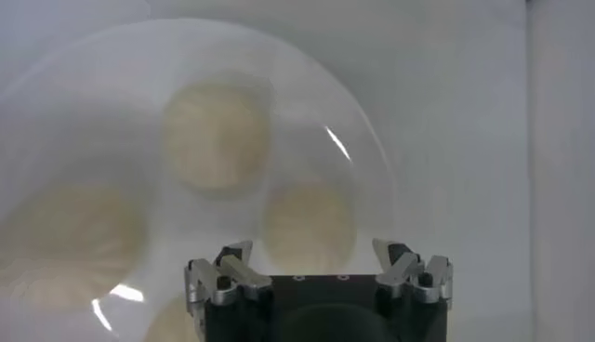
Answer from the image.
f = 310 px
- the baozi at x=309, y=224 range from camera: 26.6 cm.
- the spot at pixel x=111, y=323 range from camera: 21.8 cm.
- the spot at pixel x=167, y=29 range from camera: 22.8 cm.
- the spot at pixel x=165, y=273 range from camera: 23.1 cm.
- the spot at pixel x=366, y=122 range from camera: 27.9 cm.
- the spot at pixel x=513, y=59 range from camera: 35.8 cm.
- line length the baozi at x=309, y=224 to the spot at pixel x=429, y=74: 20.4 cm.
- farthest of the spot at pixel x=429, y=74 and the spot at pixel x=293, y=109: The spot at pixel x=429, y=74.
